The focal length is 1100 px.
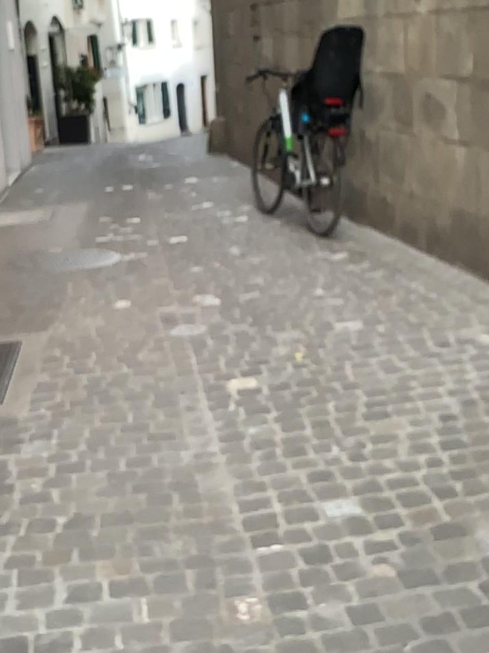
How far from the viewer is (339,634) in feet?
8.94

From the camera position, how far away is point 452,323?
16.3 ft

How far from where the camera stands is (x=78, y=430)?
4133mm

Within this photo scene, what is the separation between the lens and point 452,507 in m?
3.28

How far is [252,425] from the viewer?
4065 millimetres

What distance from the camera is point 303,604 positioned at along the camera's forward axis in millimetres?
2864

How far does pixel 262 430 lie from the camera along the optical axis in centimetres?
401

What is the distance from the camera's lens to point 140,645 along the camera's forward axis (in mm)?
2726

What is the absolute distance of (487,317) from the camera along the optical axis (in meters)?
4.96
